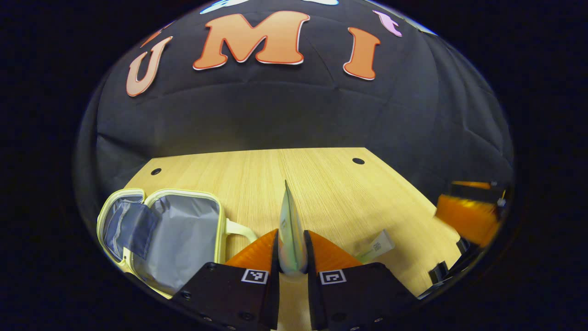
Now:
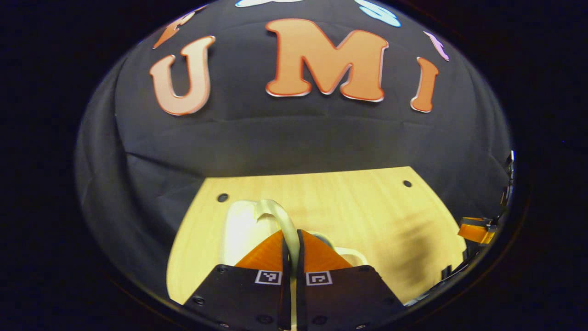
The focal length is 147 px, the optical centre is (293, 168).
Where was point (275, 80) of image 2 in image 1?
[200, 58]
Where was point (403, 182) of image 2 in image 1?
[353, 159]
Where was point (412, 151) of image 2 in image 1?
[361, 126]
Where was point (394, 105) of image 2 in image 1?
[321, 69]
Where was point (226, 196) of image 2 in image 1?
[159, 171]
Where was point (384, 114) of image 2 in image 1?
[311, 78]
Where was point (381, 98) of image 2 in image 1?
[301, 61]
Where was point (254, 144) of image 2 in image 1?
[183, 117]
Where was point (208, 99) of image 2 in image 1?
[154, 80]
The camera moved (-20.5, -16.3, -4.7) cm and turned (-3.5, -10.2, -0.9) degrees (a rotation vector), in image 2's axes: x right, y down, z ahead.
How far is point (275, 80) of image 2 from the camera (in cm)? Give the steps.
Match in image 1: (200, 58)
Lens distortion: too large to triangulate
Estimated depth ≈ 34.8 cm
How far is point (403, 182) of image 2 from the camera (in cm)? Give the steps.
Match in image 1: (353, 159)
Lens distortion: too large to triangulate
Estimated depth ≈ 61.2 cm
